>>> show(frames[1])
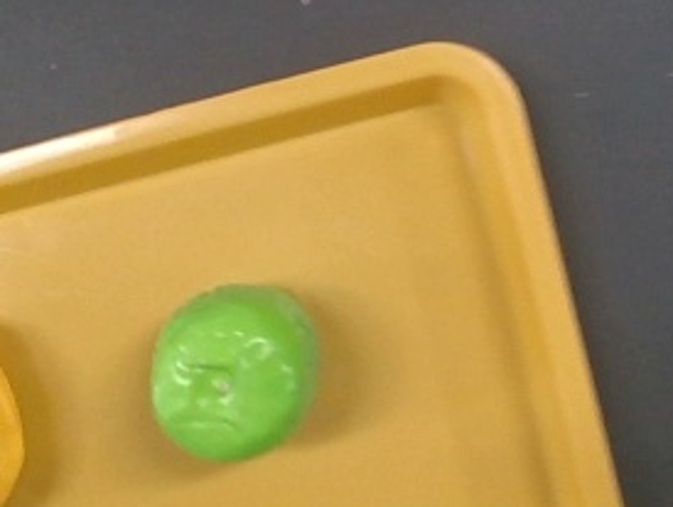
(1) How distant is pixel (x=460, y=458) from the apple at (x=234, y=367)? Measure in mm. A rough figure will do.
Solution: 130
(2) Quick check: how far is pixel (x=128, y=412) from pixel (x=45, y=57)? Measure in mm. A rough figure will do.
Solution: 167
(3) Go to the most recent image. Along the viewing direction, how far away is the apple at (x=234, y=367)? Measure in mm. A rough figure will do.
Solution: 367
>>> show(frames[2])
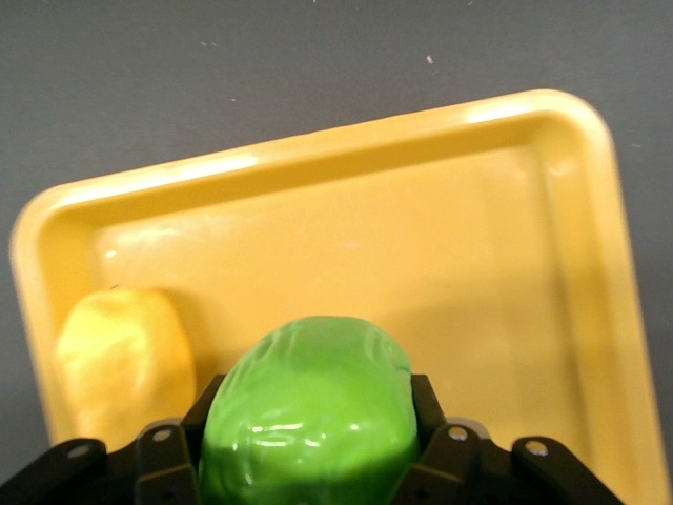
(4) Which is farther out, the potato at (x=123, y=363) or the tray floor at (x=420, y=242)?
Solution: tray floor
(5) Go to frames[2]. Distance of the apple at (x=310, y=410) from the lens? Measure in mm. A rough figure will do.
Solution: 113
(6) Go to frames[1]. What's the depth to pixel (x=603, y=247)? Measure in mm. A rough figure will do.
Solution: 438
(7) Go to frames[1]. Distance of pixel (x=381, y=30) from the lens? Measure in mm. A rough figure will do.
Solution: 433
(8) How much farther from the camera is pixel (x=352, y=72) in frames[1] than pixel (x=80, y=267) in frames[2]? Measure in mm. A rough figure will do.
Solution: 169
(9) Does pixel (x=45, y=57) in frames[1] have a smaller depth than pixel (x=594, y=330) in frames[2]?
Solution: no
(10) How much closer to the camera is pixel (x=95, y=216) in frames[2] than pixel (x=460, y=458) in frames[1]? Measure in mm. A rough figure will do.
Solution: 206
